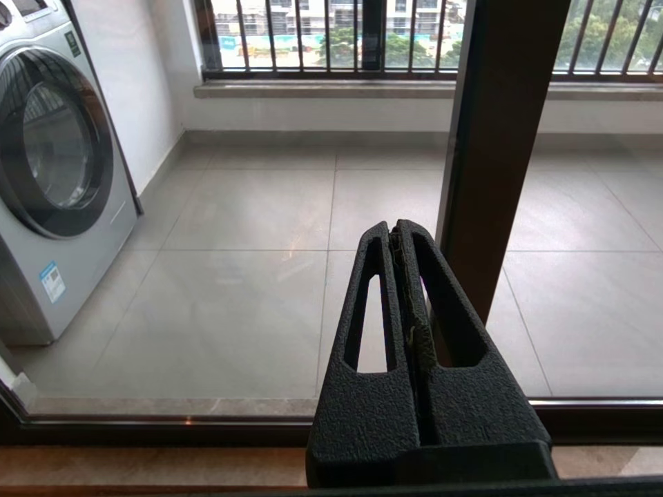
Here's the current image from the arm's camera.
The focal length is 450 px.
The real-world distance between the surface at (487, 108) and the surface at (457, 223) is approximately 5.9 in.
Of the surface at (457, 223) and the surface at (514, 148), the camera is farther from the surface at (457, 223).
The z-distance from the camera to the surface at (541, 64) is 15.9 in.
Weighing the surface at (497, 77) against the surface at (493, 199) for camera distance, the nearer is the surface at (497, 77).
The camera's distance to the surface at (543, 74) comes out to 16.1 in.
